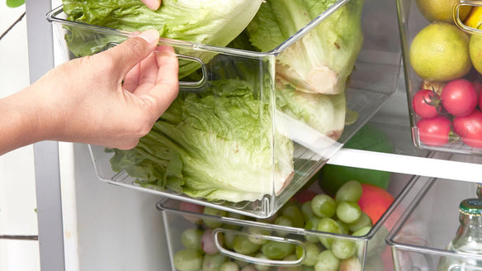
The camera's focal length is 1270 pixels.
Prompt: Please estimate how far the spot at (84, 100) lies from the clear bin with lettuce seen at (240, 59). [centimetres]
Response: 13.7 centimetres

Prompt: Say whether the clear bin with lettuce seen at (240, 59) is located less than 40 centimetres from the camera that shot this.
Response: no

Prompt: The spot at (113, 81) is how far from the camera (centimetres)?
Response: 94.6 centimetres

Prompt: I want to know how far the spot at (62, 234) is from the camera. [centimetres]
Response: 110.8 centimetres

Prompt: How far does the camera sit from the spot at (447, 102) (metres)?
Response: 1.112 metres

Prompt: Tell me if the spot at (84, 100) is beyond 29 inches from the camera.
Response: yes

